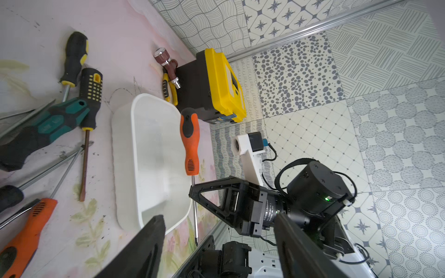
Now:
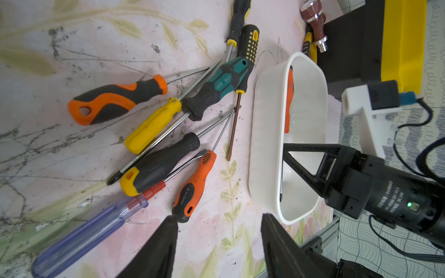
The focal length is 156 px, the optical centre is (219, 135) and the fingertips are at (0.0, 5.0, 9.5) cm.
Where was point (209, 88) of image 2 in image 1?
[30, 132]
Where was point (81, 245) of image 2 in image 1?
out of view
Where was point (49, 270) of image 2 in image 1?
out of view
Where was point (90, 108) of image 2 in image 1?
out of view
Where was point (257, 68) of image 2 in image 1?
[112, 105]
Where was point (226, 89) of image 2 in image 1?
[57, 130]
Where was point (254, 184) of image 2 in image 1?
[122, 215]
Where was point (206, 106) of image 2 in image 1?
[30, 152]
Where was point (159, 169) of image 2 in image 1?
out of view
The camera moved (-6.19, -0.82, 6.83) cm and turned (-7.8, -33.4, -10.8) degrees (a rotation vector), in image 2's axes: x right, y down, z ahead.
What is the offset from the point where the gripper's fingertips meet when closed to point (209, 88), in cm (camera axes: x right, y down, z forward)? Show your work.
Match in image 1: (30, 132)
Lens distortion: small
Without the rotation = (30, 132) rotated by (7.8, 33.4, 10.8) degrees = (173, 97)
Disparity in x = 173 - 209 = -36 px
Pixels from centre = 173 - 219 = -46 px
Depth = (focal length · move right - pixels from centre · move ahead) / disparity = (156 · (-6.19) - (-46) · 6.83) / (-36) = (-965.64 - (-314.18)) / (-36) = -651.46 / (-36) = 18.1 cm
Right of the camera ≈ -1.2 cm
Down from the camera ≈ -5.1 cm
From the fingertips = (right, down, depth) - fingertips = (-1.2, -5.1, 18.1) - (0.0, 5.0, 9.5) = (-1.2, -10.1, 8.6) cm
If I closed now, would that point be between the fingertips? no
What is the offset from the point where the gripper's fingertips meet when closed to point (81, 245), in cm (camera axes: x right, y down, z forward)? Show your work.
Match in image 1: out of view, so can't triangulate
Depth by eye ≈ 12.4 cm
Right of the camera ≈ -11.0 cm
Down from the camera ≈ 8.3 cm
From the fingertips = (right, down, depth) - fingertips = (-11.0, 8.3, 12.4) - (0.0, 5.0, 9.5) = (-11.0, 3.3, 2.9) cm
If I closed now, would that point be between the fingertips? no
